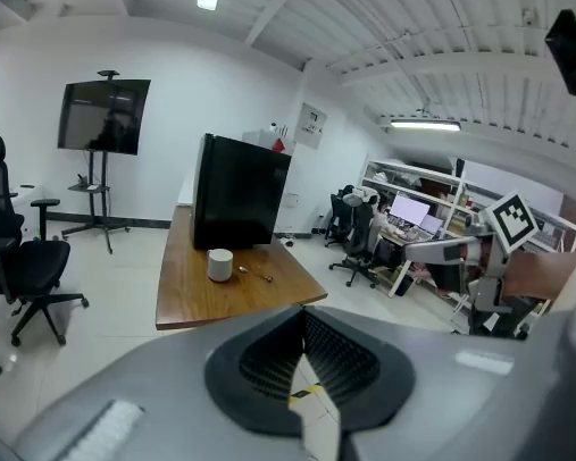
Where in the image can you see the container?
[219,266]

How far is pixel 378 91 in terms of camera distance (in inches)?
83.74

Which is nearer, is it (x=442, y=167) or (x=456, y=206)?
(x=456, y=206)

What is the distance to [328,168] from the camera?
279.9 centimetres

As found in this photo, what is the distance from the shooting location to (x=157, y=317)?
1.207 feet

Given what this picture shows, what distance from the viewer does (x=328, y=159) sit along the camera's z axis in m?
2.710

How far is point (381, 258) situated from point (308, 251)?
3.863 ft

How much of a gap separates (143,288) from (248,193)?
130.6 cm

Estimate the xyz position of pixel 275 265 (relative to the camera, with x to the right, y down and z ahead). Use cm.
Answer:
(-5.8, 15.9, 77.6)

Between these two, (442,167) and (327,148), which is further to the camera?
(442,167)

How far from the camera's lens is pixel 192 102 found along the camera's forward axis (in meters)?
1.644

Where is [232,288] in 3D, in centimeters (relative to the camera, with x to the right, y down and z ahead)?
(-19.2, 20.1, 56.4)

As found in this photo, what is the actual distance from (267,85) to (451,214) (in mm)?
3249

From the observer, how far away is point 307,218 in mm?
2996

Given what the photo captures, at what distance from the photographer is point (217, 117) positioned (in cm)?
185.0

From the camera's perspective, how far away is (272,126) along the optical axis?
1.835 metres

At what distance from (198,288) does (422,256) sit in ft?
1.949
